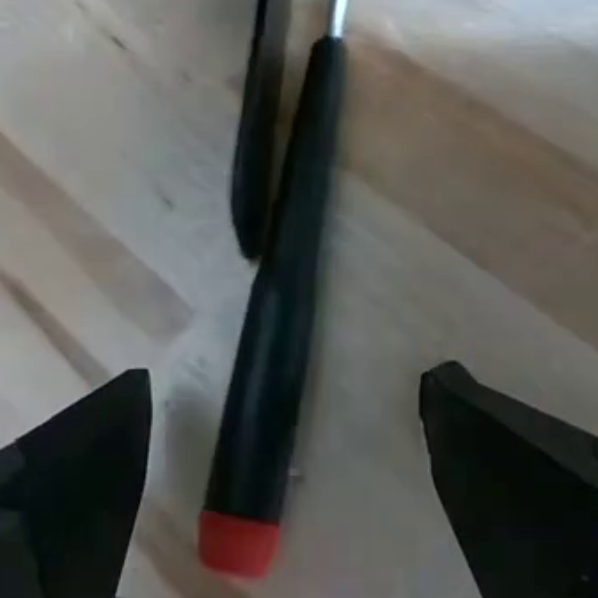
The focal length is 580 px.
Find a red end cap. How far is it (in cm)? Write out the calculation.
Location: (236, 543)
Edges: (199, 539), (276, 553)
Apparent span = sqrt((276 - 199)**2 + (553 - 539)**2) = 78 px
Physical span ~ 1.4 cm
Distance from the camera = focal length * physical span / apparent span = 580 * 1.4 / 78 = 10.4 cm
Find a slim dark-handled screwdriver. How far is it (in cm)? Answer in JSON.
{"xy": [274, 327], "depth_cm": 11.0}
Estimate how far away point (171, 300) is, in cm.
12.2
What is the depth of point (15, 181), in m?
0.138
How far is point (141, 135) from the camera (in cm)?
13.4
